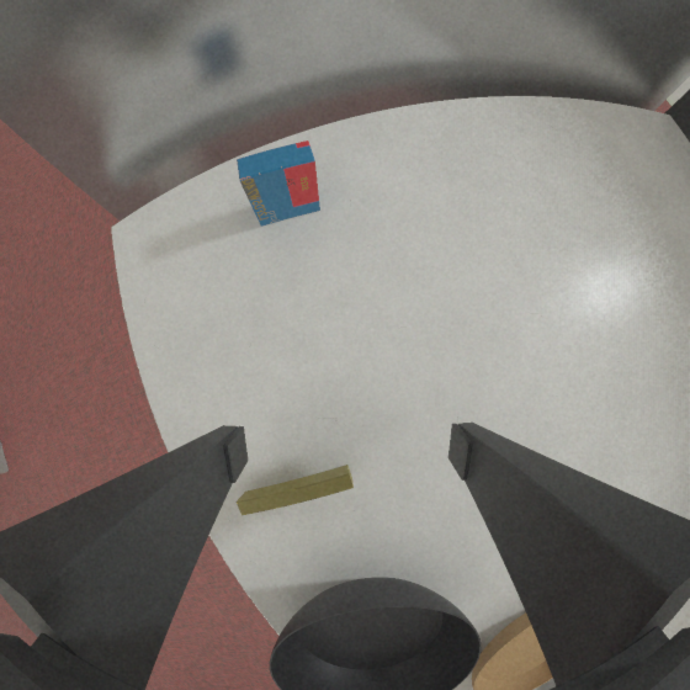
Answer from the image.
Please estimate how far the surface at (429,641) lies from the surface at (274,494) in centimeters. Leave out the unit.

17.3

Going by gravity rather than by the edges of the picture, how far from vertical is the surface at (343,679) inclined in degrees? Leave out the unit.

22

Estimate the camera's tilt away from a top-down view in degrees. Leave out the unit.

7

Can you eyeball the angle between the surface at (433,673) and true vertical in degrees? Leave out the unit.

15

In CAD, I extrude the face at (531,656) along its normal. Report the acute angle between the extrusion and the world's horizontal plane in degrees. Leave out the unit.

90

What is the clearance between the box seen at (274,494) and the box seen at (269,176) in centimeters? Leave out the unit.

15.5

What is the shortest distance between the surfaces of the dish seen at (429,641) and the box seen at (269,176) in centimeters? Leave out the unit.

22.3

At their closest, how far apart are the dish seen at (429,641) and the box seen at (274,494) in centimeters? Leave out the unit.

6.1

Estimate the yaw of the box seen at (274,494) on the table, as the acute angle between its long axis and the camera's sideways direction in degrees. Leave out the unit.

18

